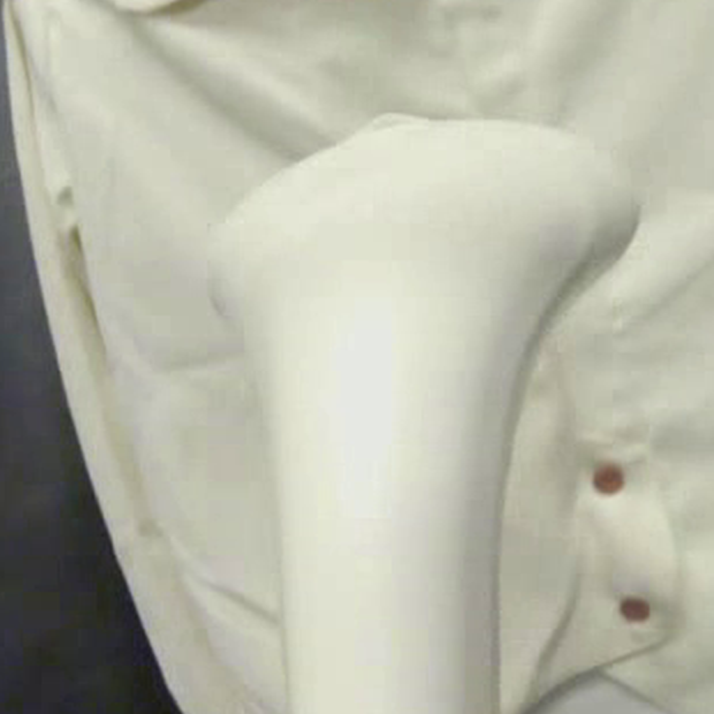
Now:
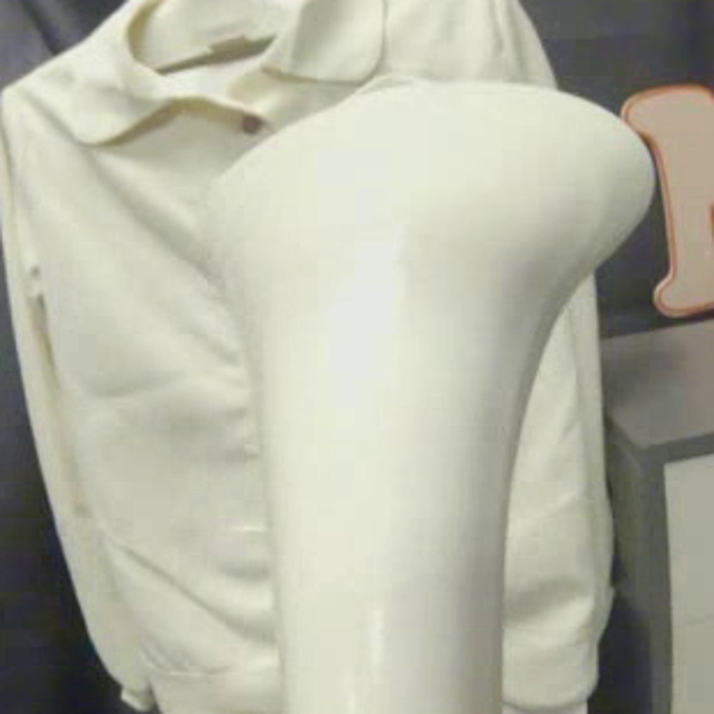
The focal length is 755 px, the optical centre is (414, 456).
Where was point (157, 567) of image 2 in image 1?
[256, 605]
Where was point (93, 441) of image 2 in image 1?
[161, 432]
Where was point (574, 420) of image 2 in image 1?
out of view
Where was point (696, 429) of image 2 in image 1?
out of view
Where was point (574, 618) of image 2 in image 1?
out of view
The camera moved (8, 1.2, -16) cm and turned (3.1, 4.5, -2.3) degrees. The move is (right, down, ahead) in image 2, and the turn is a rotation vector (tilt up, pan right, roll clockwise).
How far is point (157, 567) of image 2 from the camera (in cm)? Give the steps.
In image 1: (256, 605)
Lens distortion: too large to triangulate
Depth by eye ≈ 52.6 cm
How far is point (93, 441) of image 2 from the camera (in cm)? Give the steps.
In image 1: (161, 432)
Lens distortion: too large to triangulate
Depth by eye ≈ 50.6 cm
